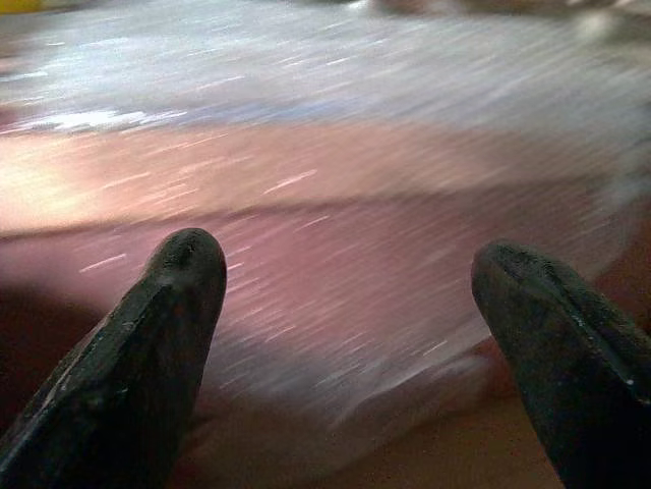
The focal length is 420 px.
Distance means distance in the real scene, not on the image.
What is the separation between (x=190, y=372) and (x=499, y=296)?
67 millimetres

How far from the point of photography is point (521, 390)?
8.4 cm

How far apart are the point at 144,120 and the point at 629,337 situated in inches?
9.18

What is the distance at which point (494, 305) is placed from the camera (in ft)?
0.30

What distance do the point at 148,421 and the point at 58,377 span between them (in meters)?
0.01

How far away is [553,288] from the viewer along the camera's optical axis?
0.248 ft

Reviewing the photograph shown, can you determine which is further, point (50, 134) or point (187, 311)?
point (50, 134)

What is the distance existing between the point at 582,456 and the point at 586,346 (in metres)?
0.02

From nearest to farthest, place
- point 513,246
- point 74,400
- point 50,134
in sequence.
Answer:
point 74,400 → point 513,246 → point 50,134

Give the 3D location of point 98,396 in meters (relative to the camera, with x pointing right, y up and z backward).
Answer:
(-0.031, -0.021, -0.055)

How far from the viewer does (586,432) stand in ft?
0.22

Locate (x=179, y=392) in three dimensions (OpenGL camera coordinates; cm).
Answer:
(-2.7, -2.7, -7.4)

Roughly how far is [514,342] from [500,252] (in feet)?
0.07

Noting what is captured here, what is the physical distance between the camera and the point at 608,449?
0.06m

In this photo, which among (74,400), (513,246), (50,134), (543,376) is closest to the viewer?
(74,400)

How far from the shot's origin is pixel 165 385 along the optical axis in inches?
2.67

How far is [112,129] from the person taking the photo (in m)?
0.22

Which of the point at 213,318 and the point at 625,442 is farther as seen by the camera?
the point at 213,318

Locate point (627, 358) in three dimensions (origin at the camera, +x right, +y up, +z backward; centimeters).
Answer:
(4.4, -1.7, -6.0)

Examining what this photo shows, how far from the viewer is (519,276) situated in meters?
0.08

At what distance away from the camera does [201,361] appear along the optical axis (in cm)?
8.8

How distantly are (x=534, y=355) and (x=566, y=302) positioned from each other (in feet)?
0.04

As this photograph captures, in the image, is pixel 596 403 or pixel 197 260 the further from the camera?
pixel 197 260
